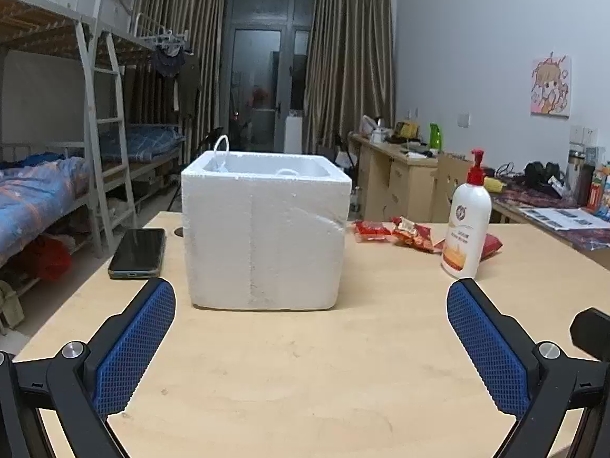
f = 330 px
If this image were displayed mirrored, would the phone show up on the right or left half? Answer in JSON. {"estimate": "right"}
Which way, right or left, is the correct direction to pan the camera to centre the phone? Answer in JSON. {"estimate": "left"}
